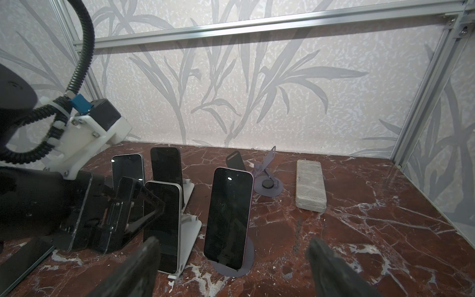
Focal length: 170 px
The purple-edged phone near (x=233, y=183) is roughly 0.069 m across.
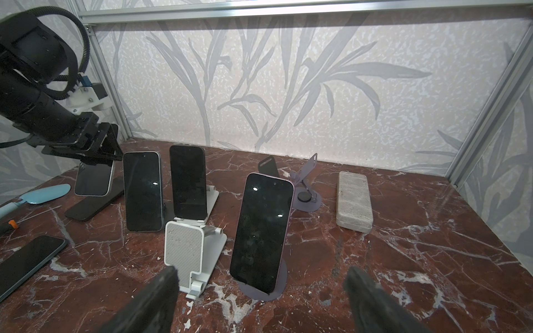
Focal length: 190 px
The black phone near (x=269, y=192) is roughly 0.070 m across.
